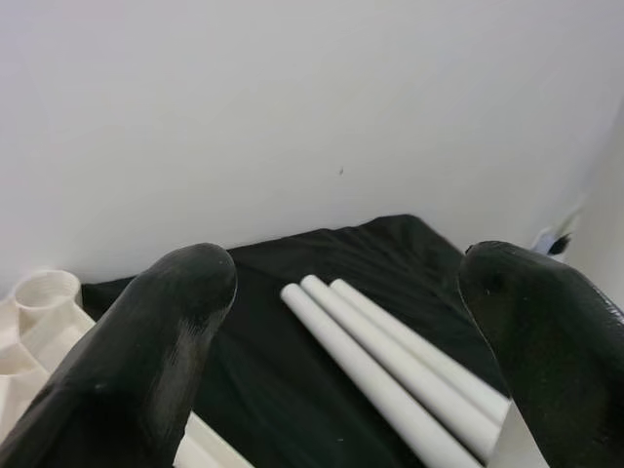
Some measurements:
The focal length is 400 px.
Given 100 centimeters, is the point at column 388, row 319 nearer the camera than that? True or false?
true
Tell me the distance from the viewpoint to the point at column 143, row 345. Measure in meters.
approx. 0.062 meters
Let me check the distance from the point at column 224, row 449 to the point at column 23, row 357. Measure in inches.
approx. 7.9 inches
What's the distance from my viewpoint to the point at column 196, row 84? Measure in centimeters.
approx. 38.4 centimeters
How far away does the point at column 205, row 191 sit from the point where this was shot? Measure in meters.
approx. 0.442 meters
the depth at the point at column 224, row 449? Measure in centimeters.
approx. 32.9 centimeters
